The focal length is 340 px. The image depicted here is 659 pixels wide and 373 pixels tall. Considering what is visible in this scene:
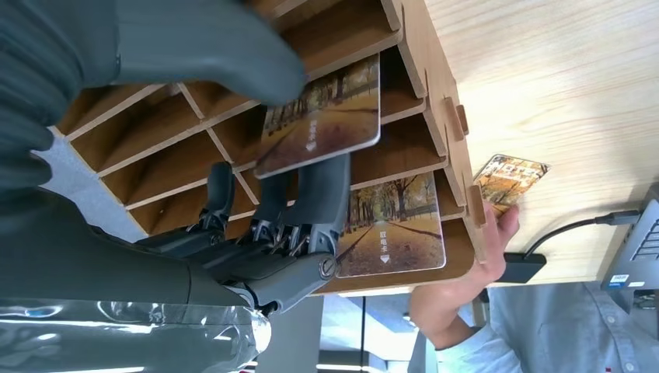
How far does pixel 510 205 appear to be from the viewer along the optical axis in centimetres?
30.9

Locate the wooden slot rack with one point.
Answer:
(420, 85)

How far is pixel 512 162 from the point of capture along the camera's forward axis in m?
0.27

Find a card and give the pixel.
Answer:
(322,116)
